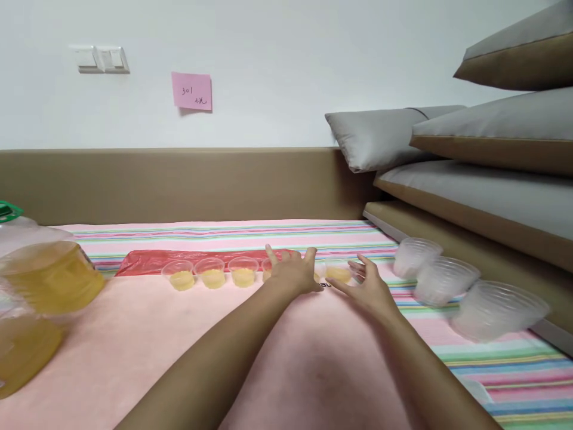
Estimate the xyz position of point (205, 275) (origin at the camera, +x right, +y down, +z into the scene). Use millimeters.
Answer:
(-195, 195, 430)

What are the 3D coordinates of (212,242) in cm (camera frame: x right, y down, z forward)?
(-23.8, 11.9, 57.4)

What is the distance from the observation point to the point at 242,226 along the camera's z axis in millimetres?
679

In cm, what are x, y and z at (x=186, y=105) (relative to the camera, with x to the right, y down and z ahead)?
(-37.5, -54.6, 65.7)

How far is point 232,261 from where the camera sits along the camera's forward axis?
0.42 m

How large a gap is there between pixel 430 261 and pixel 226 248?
476mm

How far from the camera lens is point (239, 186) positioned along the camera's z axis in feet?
2.47

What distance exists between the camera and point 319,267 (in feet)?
1.51

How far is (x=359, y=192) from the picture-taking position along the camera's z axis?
0.86 m

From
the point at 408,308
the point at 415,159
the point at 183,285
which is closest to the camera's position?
the point at 183,285

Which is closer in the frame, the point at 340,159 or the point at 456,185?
the point at 456,185

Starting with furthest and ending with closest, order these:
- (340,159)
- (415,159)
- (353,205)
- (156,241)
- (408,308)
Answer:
(353,205) > (340,159) > (415,159) > (156,241) > (408,308)

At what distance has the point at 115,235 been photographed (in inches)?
22.66

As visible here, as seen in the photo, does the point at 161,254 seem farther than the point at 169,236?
No

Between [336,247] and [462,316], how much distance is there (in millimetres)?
298

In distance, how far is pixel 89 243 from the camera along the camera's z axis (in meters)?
0.50

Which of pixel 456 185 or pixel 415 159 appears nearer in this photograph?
pixel 456 185

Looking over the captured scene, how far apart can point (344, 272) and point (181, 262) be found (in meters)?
0.38

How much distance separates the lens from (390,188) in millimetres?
680

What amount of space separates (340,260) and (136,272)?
1.676 ft

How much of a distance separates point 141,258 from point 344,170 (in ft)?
2.65

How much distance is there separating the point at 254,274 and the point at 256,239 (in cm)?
18.6

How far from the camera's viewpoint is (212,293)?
404mm
